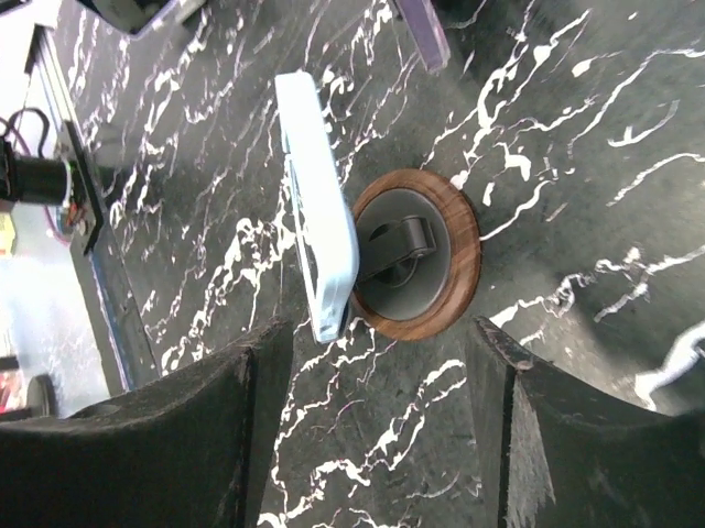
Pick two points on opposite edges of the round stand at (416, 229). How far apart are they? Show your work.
Real size ≈ 9.1 cm
Opposite edges: (416, 169), (416, 339)
Size in pixels = 339 - 169 = 170 px
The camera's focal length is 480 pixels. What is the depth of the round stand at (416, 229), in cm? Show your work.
Depth = focal length × real size / size in pixels = 480 × 9.1 / 170 = 25.7 cm
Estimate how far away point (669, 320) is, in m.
0.184
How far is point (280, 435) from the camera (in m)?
0.345
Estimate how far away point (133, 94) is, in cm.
51.2
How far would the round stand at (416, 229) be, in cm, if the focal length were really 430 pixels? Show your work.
Depth = focal length × real size / size in pixels = 430 × 9.1 / 170 = 23.0 cm
